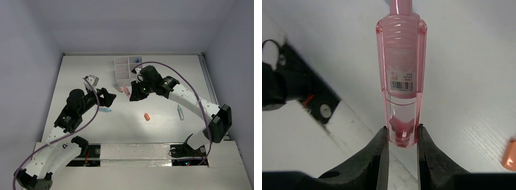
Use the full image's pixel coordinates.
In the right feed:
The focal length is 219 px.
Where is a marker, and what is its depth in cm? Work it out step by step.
Position in the image: (402, 78)
Edge pixels: (379, 57), (424, 57)
Size in the image = 424 - 379 = 45 px
Physical size ≈ 2.6 cm
Depth = focal length × physical size / size in the image = 219 × 2.6 / 45 = 12.7 cm
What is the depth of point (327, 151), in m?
0.500
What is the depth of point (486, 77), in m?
0.301
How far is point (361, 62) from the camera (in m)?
0.400
